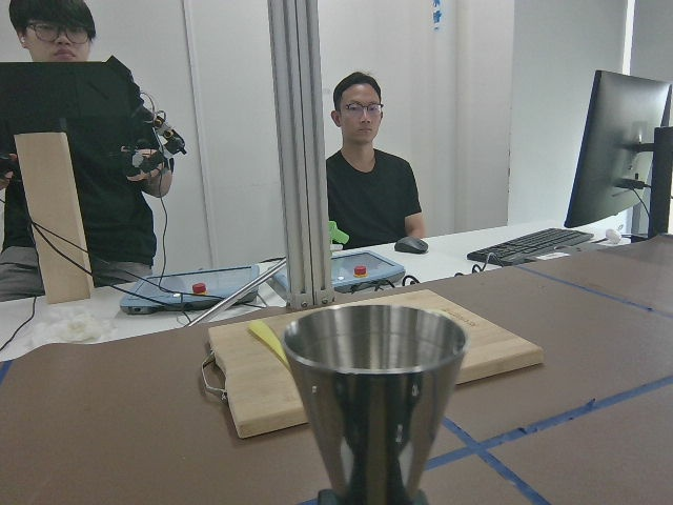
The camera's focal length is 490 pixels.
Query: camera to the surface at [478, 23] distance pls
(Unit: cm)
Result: 240.2 cm
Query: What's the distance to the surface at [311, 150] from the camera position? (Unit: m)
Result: 0.678 m
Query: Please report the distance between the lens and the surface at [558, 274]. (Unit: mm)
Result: 838 mm
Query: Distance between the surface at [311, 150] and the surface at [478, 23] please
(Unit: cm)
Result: 212.1 cm
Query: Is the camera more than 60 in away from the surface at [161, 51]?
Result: yep
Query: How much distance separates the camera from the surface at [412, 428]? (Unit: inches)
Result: 4.6 in
